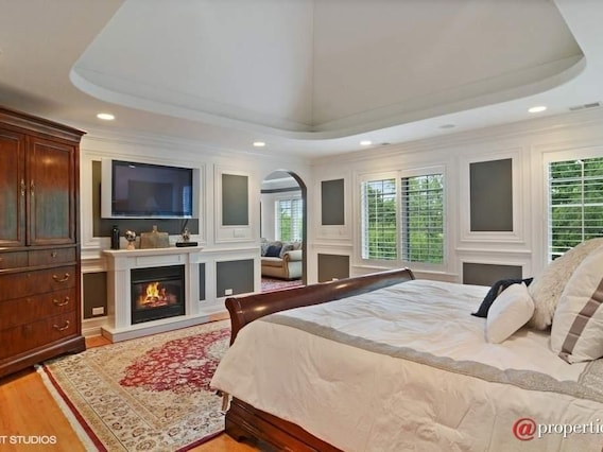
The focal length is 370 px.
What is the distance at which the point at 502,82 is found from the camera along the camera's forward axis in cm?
364

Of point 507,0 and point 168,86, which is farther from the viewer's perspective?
point 168,86

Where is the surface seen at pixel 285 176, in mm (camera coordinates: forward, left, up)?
(10358, 463, 1387)

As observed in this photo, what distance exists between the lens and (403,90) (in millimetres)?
4303

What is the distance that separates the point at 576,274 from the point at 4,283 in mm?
3954

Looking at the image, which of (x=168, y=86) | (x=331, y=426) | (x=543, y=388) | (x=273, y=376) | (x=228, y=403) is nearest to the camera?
(x=543, y=388)

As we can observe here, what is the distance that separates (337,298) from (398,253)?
2.89 m

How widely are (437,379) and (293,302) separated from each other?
130cm

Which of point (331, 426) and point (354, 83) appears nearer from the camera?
point (331, 426)

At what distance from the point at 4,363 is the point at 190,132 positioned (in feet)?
9.98

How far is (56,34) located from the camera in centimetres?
237

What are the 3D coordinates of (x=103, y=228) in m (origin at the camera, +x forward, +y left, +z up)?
(4.51, 2.41, -0.03)

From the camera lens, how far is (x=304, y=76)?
4.82 m

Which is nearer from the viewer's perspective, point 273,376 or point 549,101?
point 273,376

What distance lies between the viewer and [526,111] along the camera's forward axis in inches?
153

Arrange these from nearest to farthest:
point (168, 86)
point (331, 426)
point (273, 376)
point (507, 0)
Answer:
point (331, 426)
point (273, 376)
point (507, 0)
point (168, 86)

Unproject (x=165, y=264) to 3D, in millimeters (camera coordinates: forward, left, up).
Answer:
(4700, 1735, -494)

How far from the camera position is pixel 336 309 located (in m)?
2.30

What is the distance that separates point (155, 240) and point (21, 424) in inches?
101

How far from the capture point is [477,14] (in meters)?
3.37

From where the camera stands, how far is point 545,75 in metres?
3.37

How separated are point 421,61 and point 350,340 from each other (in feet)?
11.2

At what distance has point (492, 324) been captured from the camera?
5.63ft
